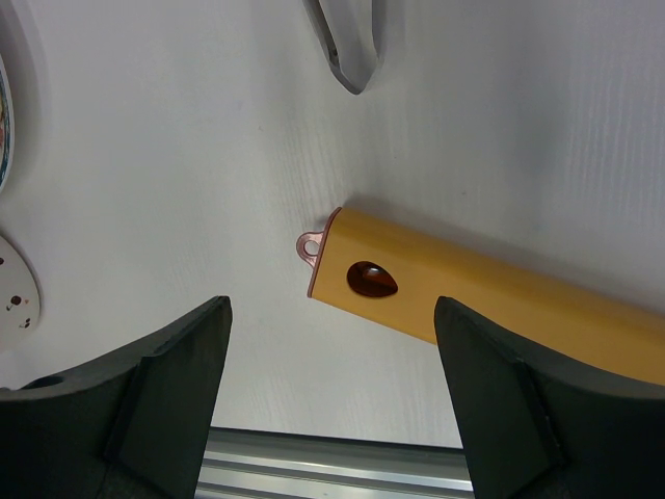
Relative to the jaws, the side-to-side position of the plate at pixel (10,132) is 19.4 cm to the left.
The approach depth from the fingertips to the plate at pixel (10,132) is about 13.2 cm.
